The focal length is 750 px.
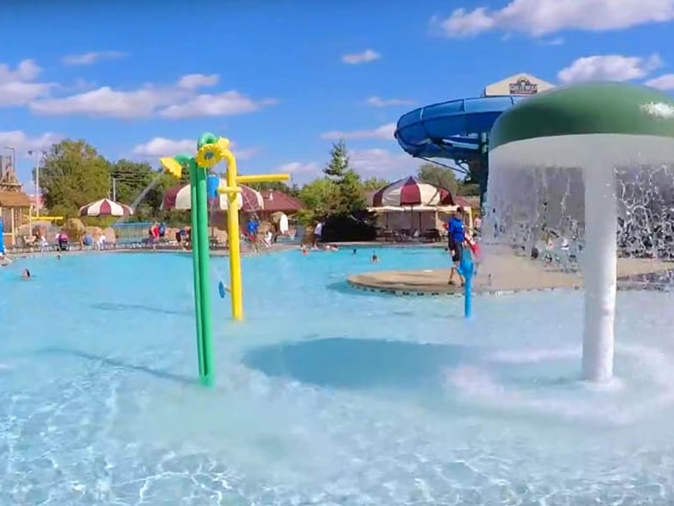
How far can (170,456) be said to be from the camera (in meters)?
4.59

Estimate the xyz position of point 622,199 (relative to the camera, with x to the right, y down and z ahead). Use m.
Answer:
(2.26, -0.42, 6.01)

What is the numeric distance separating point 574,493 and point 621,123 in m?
2.39

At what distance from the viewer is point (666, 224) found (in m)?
6.21

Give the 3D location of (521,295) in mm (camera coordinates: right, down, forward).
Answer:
(2898, 671, 11876)

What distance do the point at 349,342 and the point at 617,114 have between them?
4.11 m

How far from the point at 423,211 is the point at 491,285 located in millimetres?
21561

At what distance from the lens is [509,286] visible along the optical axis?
12365mm

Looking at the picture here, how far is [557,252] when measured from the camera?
52.7ft

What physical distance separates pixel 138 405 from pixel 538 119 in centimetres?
364

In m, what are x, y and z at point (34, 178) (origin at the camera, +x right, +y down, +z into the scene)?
(-20.69, -5.10, 50.05)

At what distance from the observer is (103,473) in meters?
4.33

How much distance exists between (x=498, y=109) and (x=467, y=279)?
6.16 meters

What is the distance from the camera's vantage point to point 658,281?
12.6 meters

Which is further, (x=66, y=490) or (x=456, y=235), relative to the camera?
(x=456, y=235)

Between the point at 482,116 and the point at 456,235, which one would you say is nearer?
the point at 456,235

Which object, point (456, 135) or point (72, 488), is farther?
point (456, 135)

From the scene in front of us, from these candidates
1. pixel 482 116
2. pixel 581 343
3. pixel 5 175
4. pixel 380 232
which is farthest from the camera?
pixel 5 175

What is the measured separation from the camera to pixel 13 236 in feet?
98.3

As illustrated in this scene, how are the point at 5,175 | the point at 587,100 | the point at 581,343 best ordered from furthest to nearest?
1. the point at 5,175
2. the point at 581,343
3. the point at 587,100

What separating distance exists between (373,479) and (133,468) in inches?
56.4

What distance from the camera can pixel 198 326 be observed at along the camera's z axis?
629 cm

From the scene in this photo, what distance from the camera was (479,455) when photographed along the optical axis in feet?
15.0
